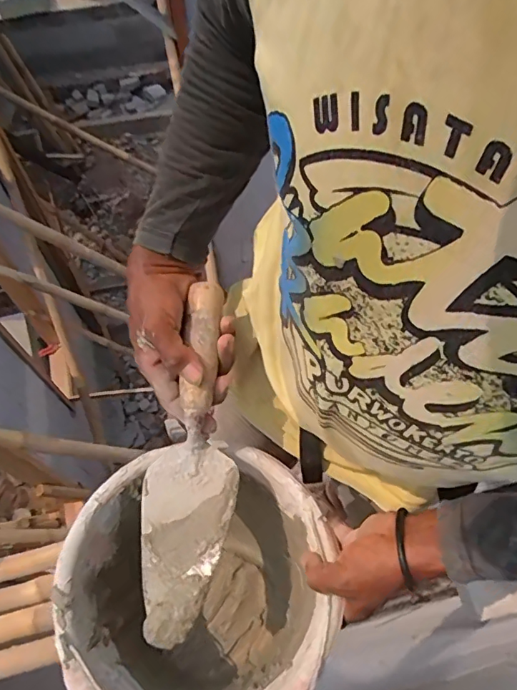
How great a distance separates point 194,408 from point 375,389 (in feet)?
0.61

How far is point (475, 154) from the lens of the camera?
0.17 metres

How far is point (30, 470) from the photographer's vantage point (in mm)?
2201

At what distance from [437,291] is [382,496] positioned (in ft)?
1.18

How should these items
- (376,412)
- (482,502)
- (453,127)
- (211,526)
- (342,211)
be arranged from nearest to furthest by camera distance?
(453,127) < (342,211) < (376,412) < (482,502) < (211,526)

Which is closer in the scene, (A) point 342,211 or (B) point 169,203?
(A) point 342,211

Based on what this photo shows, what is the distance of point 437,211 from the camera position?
7.60 inches

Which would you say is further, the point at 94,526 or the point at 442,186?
the point at 94,526

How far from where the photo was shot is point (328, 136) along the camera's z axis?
0.679ft

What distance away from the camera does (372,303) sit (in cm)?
24.6

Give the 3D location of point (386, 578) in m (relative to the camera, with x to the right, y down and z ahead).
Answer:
(0.100, 0.182, 0.372)

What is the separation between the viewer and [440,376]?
0.25 meters

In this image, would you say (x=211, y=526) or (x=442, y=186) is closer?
(x=442, y=186)

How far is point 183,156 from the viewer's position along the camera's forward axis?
43.5 centimetres

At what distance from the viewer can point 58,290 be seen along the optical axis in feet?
7.28

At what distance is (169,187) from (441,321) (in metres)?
0.30

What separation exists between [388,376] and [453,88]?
0.15 meters

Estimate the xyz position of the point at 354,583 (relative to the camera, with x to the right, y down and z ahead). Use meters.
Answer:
(0.076, 0.189, 0.379)

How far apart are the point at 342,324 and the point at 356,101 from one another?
11.4 centimetres

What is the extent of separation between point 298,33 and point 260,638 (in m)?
0.56

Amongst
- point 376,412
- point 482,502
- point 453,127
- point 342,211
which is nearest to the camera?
point 453,127

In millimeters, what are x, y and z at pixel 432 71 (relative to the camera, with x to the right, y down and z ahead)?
(57, -89, 170)

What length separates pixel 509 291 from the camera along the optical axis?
0.634 feet
